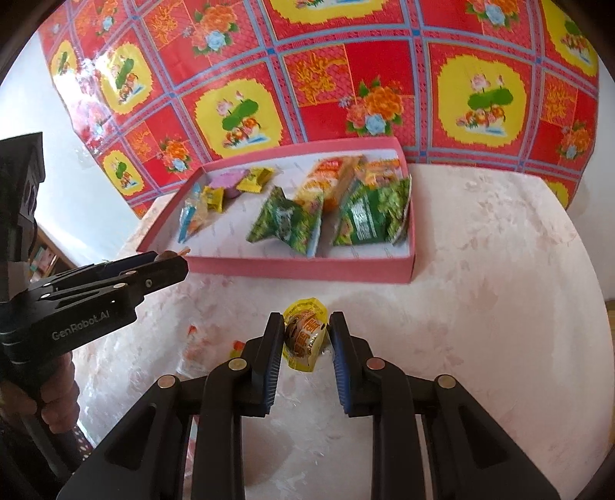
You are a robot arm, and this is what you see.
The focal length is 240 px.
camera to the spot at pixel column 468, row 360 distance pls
11.2 centimeters
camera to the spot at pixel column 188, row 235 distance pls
25.8 centimeters
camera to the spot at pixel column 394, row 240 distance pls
16.5 centimeters
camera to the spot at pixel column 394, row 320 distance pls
14.3 centimeters
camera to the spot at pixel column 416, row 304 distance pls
14.6 centimeters
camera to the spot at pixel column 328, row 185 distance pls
20.9 centimeters
